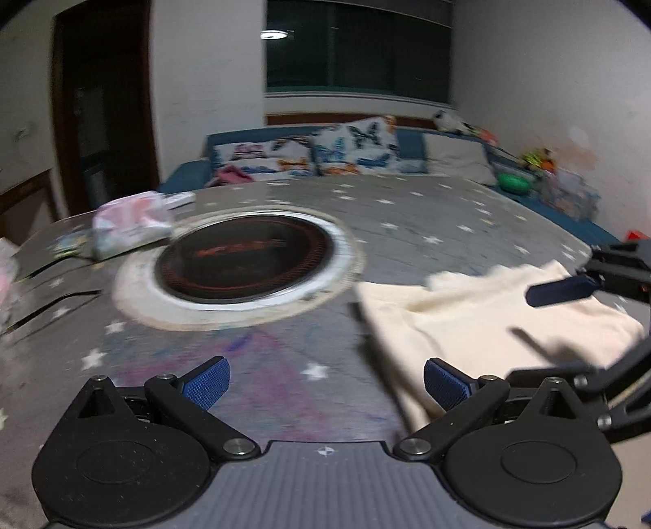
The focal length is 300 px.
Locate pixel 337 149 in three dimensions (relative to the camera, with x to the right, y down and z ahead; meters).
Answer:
(0.063, -0.894, 1.831)

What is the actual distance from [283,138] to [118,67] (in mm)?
2873

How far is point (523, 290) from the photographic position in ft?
0.841

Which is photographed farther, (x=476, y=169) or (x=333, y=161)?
(x=476, y=169)

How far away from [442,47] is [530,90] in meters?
1.231

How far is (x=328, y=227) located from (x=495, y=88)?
284.8 cm

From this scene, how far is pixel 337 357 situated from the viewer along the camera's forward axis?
0.714 feet

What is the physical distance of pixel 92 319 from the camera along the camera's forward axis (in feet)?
0.786

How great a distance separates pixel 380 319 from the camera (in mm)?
212

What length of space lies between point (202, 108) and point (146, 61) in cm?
58.2

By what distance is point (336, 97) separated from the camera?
223.1cm

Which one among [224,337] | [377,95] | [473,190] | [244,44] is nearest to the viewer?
[224,337]

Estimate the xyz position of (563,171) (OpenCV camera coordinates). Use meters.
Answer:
(1.625, -0.791, 1.495)

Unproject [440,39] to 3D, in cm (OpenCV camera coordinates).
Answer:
(120.5, -264.5, 225.5)

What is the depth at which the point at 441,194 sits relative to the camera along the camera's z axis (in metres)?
0.589

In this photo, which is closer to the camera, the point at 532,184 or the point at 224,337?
the point at 224,337

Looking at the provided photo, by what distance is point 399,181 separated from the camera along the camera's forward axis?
66.3 cm

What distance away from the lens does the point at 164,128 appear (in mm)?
1628

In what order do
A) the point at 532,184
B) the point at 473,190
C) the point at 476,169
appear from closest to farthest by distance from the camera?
the point at 473,190 < the point at 532,184 < the point at 476,169

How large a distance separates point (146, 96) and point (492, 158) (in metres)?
2.738

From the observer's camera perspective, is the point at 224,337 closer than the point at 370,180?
Yes

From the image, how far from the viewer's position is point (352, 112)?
232.0cm

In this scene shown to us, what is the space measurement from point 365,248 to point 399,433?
9.55 inches
